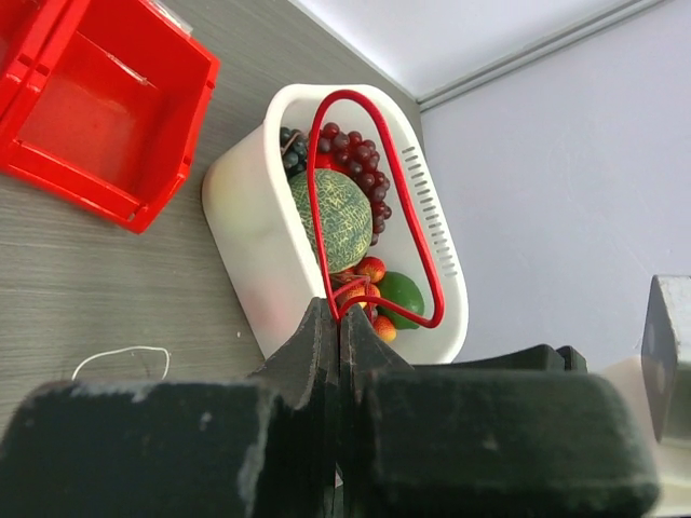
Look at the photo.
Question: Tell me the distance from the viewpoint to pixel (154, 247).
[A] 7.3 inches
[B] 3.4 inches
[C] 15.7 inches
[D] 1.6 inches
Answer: [C]

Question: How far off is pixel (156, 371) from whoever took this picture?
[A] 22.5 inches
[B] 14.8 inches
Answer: [B]

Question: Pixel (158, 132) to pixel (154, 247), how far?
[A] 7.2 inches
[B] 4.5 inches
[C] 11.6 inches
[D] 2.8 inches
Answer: [B]

